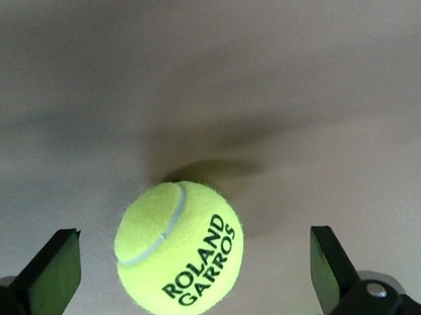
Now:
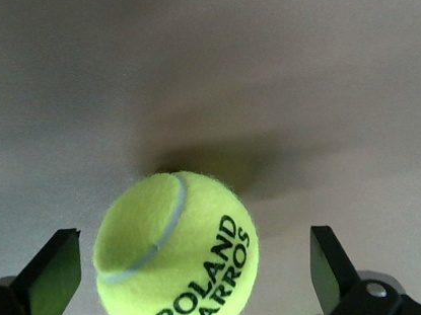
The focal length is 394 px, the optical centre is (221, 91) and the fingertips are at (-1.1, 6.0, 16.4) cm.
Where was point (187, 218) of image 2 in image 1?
[185, 216]
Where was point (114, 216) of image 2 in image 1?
[130, 214]
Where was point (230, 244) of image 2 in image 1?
[219, 236]
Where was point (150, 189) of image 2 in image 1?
[158, 195]
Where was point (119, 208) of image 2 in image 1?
[134, 208]
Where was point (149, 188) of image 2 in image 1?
[157, 194]
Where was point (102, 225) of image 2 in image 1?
[122, 222]
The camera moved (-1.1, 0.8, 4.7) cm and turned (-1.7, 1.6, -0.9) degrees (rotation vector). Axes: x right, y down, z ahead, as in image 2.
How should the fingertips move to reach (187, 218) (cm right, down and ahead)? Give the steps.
In image 1: (185, 216)
Lens distortion: small
Corrected for the turn = (185, 216) rotated by (1.7, -1.6, 0.9) degrees = (172, 203)
Disparity in x = 172 − 187 = -15 px
Pixels from centre = 172 − 221 = -49 px
Depth = (focal length × move right − pixels from centre × move ahead) / disparity = (394 × (-1.1) − (-49) × 4.7) / (-15) = (-433.4 − (-230.3)) / (-15) = -203.1 / (-15) = 13.5 cm
Right of the camera = (x − centre x) × depth / focal length = (187 − 221) × 13.5 / 394 = -1.2 cm
Down from the camera = (y − centre y) × depth / focal length = (218 − 91) × 13.5 / 394 = 4.4 cm
Offset = (right, down, depth) − fingertips = (-1.2, 4.4, 13.5) − (-1.1, 6.0, 16.4) = (-0.1, -1.6, -2.9) cm
Between the fingers? no
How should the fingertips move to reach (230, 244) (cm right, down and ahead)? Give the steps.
In image 1: (219, 236)
Lens distortion: small
Corrected for the turn = (219, 236) rotated by (1.7, -1.6, 0.9) degrees = (206, 223)
Disparity in x = 206 − 230 = -24 px
Pixels from centre = 206 − 221 = -15 px
Depth = (focal length × move right − pixels from centre × move ahead) / disparity = (394 × (-1.1) − (-15) × 4.7) / (-24) = (-433.4 − (-70.5)) / (-24) = -362.9 / (-24) = 15.1 cm
Right of the camera = (x − centre x) × depth / focal length = (230 − 221) × 15.1 / 394 = 0.3 cm
Down from the camera = (y − centre y) × depth / focal length = (244 − 91) × 15.1 / 394 = 5.9 cm
Offset = (right, down, depth) − fingertips = (0.3, 5.9, 15.1) − (-1.1, 6.0, 16.4) = (1.4, -0.1, -1.3) cm
Between the fingers? yes
